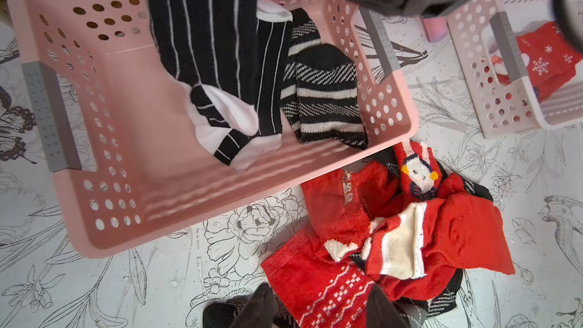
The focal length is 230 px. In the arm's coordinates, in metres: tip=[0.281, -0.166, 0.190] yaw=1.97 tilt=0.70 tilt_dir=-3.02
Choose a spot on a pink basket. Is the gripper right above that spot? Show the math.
Pink basket: pixel (157, 186)
Spot straight below the gripper: (287, 248)
Offset right in the picture: about -0.135 m
Offset up in the picture: about 0.060 m
Picture right, in the arm's axes = (cos(yaw), sin(yaw)) = (cos(1.97), sin(1.97)) = (-0.389, 0.921)
Picture up, in the arm's axes = (-sin(yaw), cos(yaw)) = (-0.921, -0.389)
Move = offset right * picture right + offset up * picture up = -0.135 * (-0.389, 0.921) + 0.060 * (-0.921, -0.389) = (-0.003, -0.148) m
Goal = tip + move = (0.281, -0.166) + (-0.003, -0.148) = (0.278, -0.314) m
Distance to move = sqrt((-0.003)^2 + (-0.148)^2) = 0.148 m
Lined up (within 0.02 m)? 0.148 >= 0.02, so no
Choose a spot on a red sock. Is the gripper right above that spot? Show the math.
Red sock: pixel (321, 288)
Spot straight below the gripper: (287, 248)
Offset right in the picture: about 0.035 m
Offset up in the picture: about -0.036 m
Picture right, in the arm's axes = (cos(yaw), sin(yaw)) = (cos(1.97), sin(1.97)) = (-0.389, 0.921)
Picture up, in the arm's axes = (-sin(yaw), cos(yaw)) = (-0.921, -0.389)
Move = offset right * picture right + offset up * picture up = 0.035 * (-0.389, 0.921) + (-0.036) * (-0.921, -0.389) = (0.020, 0.046) m
Goal = tip + move = (0.281, -0.166) + (0.020, 0.046) = (0.301, -0.120) m
Distance to move = sqrt(0.020^2 + 0.046^2) = 0.050 m
Lined up (within 0.02 m)? 0.050 >= 0.02, so no
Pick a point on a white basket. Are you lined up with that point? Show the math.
White basket: pixel (510, 110)
Spot straight below the gripper: (287, 248)
Offset right in the picture: about 0.280 m
Offset up in the picture: about 0.157 m
Picture right, in the arm's axes = (cos(yaw), sin(yaw)) = (cos(1.97), sin(1.97)) = (-0.389, 0.921)
Picture up, in the arm's axes = (-sin(yaw), cos(yaw)) = (-0.921, -0.389)
Move = offset right * picture right + offset up * picture up = 0.280 * (-0.389, 0.921) + 0.157 * (-0.921, -0.389) = (-0.254, 0.197) m
Goal = tip + move = (0.281, -0.166) + (-0.254, 0.197) = (0.027, 0.031) m
Distance to move = sqrt((-0.254)^2 + 0.197^2) = 0.321 m
Lined up (within 0.02 m)? 0.321 >= 0.02, so no
